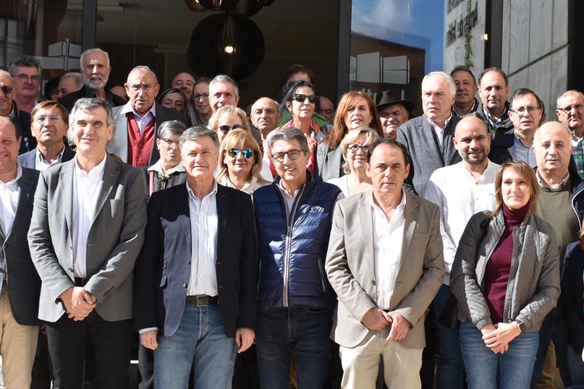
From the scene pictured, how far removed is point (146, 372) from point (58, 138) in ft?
4.61

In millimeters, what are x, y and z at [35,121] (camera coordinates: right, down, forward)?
(-1425, -406, 5727)

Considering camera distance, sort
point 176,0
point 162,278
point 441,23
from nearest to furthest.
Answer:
1. point 162,278
2. point 441,23
3. point 176,0

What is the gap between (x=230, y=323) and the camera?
4858mm

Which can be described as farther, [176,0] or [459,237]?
[176,0]

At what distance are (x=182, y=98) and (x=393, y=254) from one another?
328cm

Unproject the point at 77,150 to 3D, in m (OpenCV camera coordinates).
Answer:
(-1.05, -0.22, 5.01)

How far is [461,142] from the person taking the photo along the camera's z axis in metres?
5.33

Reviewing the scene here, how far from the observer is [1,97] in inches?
262

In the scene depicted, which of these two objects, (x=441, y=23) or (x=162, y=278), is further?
(x=441, y=23)

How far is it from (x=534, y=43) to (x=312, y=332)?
550 cm

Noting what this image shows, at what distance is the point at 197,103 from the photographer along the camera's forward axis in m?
7.50

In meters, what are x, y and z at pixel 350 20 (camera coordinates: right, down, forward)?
(0.55, -1.64, 9.52)

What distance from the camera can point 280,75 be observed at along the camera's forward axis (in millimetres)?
16576

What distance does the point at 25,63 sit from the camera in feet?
25.1

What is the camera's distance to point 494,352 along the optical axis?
484 cm

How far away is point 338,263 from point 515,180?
936 mm

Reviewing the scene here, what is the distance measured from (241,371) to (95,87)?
2.86m

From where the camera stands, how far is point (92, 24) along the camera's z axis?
374 inches

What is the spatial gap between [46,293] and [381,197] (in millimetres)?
1656

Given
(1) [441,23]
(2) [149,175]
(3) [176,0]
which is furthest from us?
(3) [176,0]

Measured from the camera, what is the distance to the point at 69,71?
29.8 ft
